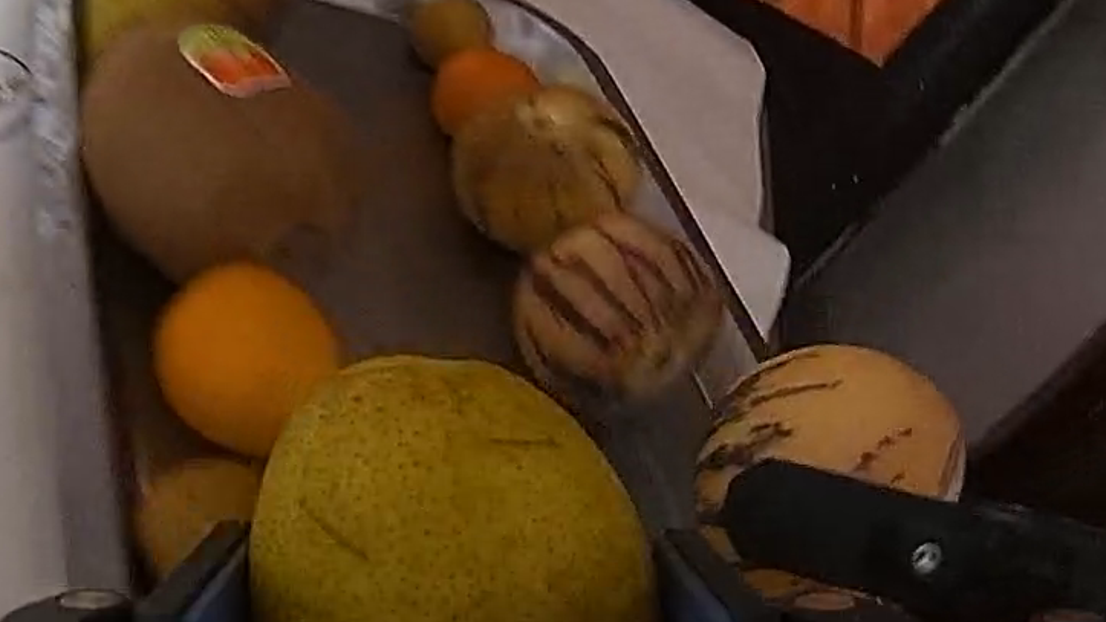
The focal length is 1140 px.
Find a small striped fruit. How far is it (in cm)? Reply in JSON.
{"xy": [612, 303], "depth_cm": 25.2}
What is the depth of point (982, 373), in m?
1.25
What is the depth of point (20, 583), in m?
0.17
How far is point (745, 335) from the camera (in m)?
0.32
